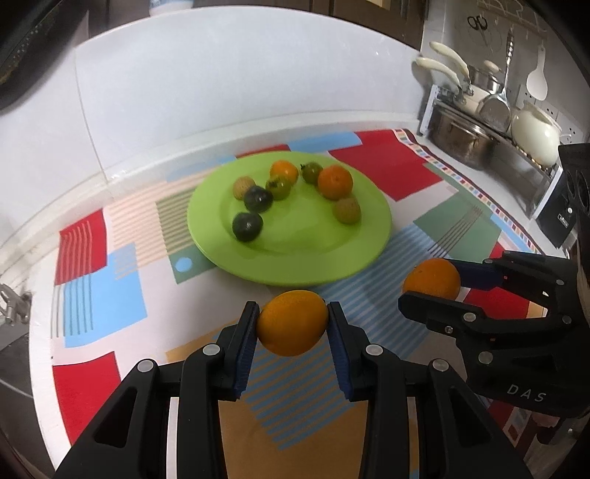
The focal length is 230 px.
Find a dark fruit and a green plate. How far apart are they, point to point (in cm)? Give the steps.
Dark fruit: at (246, 225), depth ≈ 19.8 cm
Green plate: at (302, 247), depth ≈ 21.2 cm
Difference across the image ≈ 5.3 cm
Depth difference = 21.2 − 19.8 = 1.4 cm
Straight-line distance = √(difference across the image² + depth difference²) = √(5.3² + 1.4²) = 5.5 cm
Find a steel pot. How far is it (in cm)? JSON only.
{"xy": [465, 142], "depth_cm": 38.8}
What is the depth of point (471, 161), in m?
0.412
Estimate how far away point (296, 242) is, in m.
0.215
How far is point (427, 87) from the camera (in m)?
0.421
